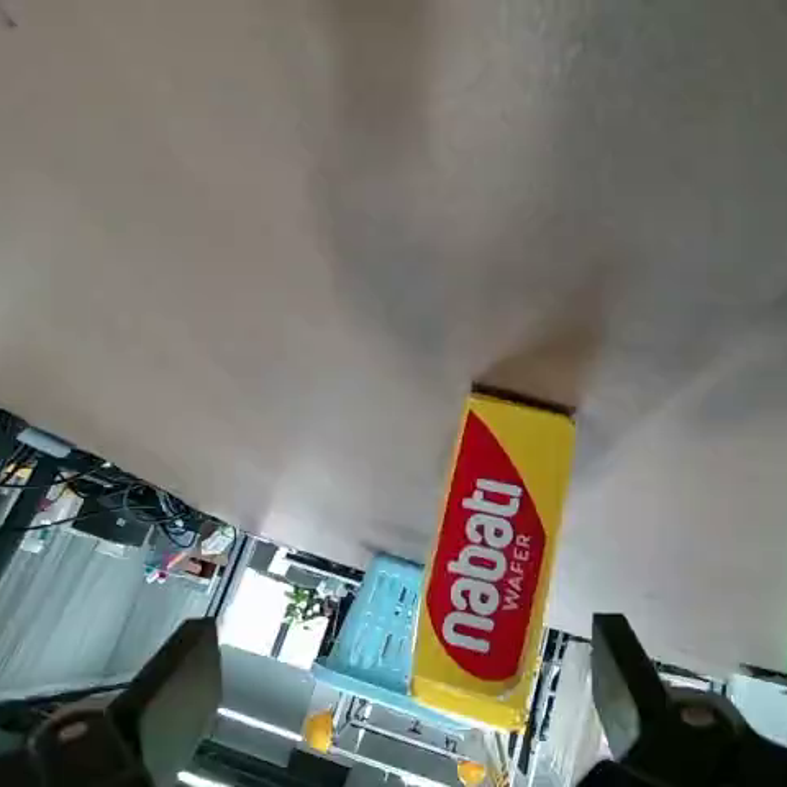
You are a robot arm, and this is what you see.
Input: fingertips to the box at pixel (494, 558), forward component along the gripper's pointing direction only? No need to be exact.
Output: 3 centimeters
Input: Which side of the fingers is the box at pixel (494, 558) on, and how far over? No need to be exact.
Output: right 2 centimeters
